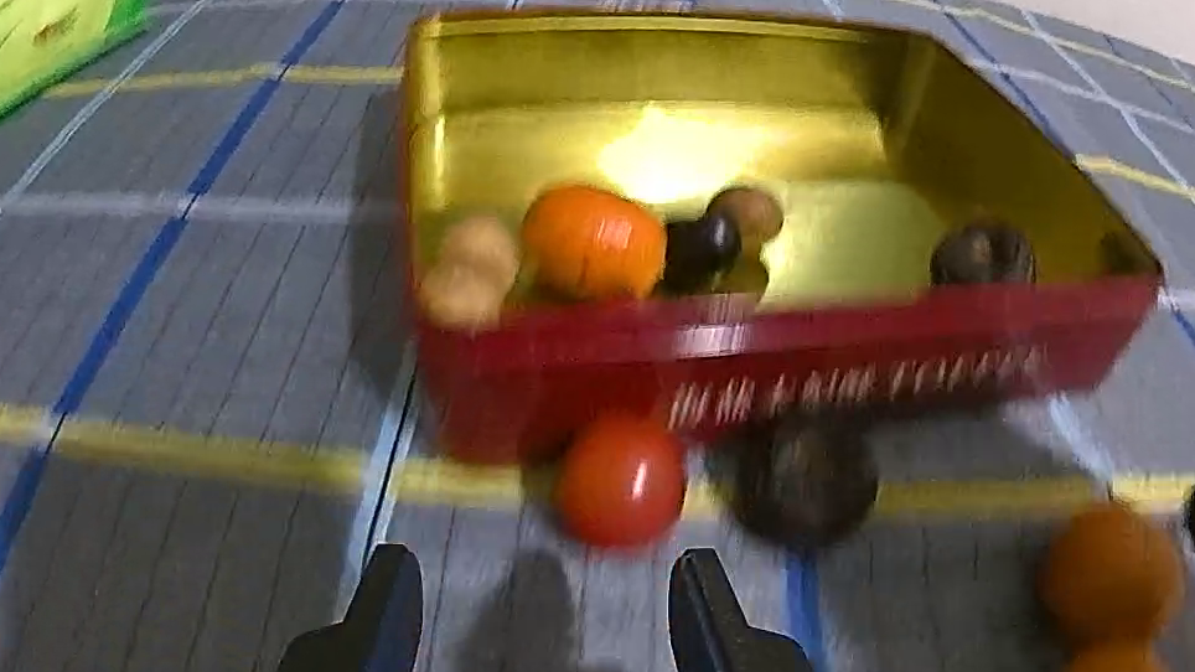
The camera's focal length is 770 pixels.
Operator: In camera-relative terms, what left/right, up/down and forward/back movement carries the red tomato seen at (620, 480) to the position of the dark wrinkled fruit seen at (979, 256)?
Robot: Right: 13.1 cm, up: 6.2 cm and forward: 6.4 cm
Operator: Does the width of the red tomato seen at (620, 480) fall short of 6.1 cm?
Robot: Yes
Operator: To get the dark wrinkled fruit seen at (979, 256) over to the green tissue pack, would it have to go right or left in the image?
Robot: Left
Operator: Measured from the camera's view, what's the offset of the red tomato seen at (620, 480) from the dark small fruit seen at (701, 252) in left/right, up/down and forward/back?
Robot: Left: 3.1 cm, down: 5.9 cm and back: 6.5 cm
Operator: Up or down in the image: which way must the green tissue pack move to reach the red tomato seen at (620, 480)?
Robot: Down
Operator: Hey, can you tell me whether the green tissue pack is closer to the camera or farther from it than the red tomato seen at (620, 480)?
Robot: Farther
